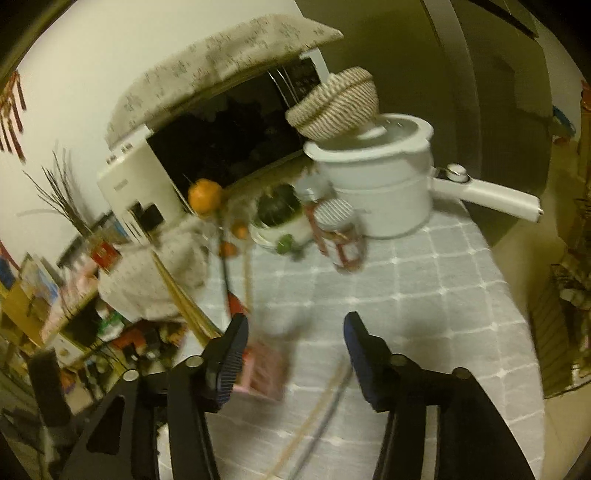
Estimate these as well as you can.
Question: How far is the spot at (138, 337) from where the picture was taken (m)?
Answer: Depth: 0.785 m.

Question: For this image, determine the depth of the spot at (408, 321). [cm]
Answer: It's 28.5 cm away.

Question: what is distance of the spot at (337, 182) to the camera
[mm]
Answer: Approximately 341 mm.

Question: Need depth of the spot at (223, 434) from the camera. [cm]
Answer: About 25.2 cm.

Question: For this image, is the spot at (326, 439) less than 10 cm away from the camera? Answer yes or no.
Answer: No

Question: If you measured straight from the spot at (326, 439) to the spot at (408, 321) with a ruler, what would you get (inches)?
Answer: Straight line: 7.6 in.

